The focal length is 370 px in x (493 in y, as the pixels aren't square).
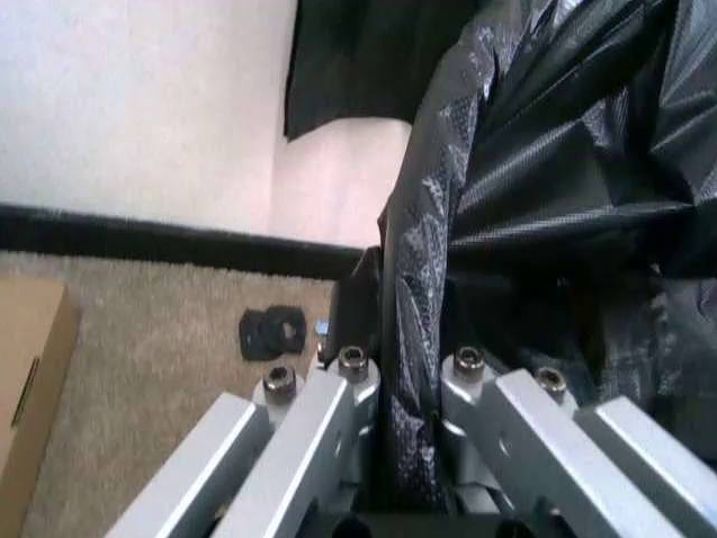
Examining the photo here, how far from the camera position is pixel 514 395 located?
2.91 inches

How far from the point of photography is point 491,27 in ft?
0.35

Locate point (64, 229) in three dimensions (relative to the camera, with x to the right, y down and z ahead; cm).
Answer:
(-34.6, -3.5, 42.4)

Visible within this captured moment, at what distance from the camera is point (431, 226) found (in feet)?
0.30

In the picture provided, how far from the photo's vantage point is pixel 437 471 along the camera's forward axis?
89mm

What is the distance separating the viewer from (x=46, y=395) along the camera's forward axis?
0.34 m

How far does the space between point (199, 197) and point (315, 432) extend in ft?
1.41

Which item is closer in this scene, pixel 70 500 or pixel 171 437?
pixel 70 500

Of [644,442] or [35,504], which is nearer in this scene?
[644,442]

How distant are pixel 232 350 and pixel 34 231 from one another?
246mm

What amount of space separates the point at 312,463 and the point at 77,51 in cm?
40.3

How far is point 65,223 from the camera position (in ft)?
1.38

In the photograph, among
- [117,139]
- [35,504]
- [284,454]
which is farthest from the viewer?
[117,139]

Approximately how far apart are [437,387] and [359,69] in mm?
332

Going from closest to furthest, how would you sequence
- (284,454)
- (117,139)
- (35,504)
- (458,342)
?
(284,454), (458,342), (35,504), (117,139)

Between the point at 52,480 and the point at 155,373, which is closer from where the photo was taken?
the point at 52,480

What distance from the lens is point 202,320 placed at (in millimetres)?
464

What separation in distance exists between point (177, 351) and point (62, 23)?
0.27m

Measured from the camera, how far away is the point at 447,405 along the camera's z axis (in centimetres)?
8.8

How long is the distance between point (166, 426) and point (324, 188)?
0.28 meters

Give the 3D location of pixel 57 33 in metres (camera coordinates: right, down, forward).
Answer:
(-0.265, -0.156, 0.319)

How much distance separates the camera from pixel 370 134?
45.1 cm

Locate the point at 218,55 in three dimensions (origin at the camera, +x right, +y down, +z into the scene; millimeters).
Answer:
(-138, -158, 358)
